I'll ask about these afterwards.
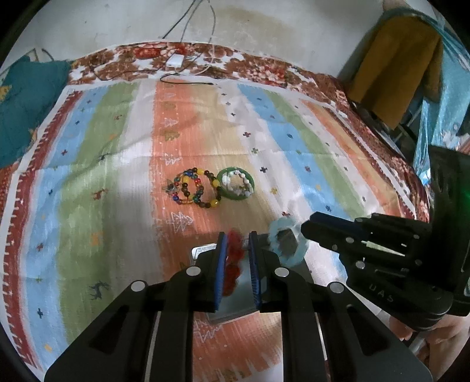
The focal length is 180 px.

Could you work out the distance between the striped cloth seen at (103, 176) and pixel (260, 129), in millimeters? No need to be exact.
404

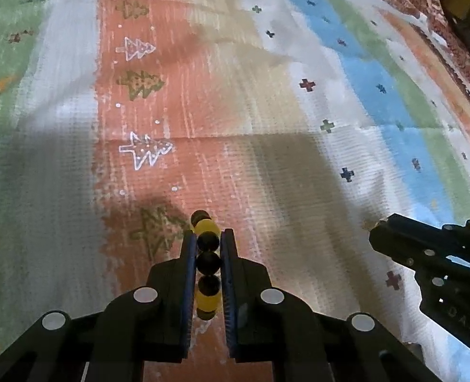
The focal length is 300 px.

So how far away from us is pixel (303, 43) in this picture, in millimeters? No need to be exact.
370

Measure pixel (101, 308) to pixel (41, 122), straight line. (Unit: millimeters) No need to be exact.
153

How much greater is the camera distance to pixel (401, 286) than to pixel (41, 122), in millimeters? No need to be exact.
41

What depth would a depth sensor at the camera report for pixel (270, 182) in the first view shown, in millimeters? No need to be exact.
376

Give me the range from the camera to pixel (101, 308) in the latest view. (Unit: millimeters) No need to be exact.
166

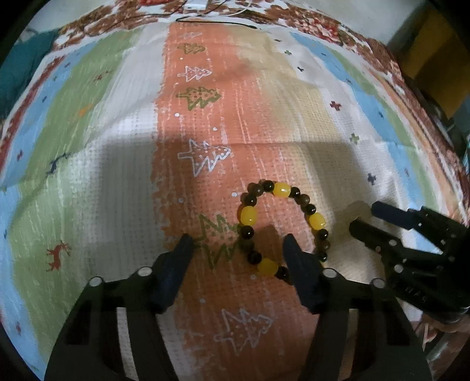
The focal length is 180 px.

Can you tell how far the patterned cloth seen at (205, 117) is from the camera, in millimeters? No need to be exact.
156

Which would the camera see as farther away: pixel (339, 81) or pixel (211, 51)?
pixel (339, 81)

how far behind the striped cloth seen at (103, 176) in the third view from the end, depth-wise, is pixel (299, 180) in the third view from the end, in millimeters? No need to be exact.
144

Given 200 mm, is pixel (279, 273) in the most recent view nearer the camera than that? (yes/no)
yes

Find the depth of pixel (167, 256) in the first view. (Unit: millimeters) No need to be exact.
234

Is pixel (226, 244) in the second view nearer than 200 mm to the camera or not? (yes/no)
yes

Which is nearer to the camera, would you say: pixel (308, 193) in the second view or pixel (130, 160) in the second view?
pixel (130, 160) in the second view

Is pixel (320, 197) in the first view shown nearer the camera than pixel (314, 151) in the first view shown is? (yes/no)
yes

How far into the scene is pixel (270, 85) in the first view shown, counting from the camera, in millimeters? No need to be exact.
741

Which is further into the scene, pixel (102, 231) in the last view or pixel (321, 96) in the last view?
pixel (321, 96) in the last view

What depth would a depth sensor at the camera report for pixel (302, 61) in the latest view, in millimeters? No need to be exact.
266

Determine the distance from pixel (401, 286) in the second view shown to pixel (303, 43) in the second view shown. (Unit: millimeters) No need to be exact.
329

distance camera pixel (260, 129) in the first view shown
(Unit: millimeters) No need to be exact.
475

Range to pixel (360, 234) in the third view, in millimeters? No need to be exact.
129

